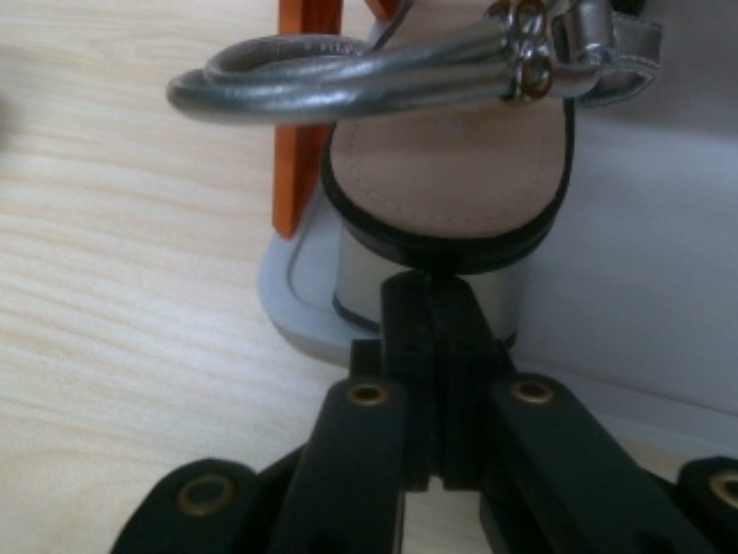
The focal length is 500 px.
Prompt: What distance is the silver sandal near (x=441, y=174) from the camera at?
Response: around 8.1 centimetres

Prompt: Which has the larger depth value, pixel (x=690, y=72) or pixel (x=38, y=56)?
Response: pixel (x=38, y=56)

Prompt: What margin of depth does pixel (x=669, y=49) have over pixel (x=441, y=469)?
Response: around 10.2 centimetres

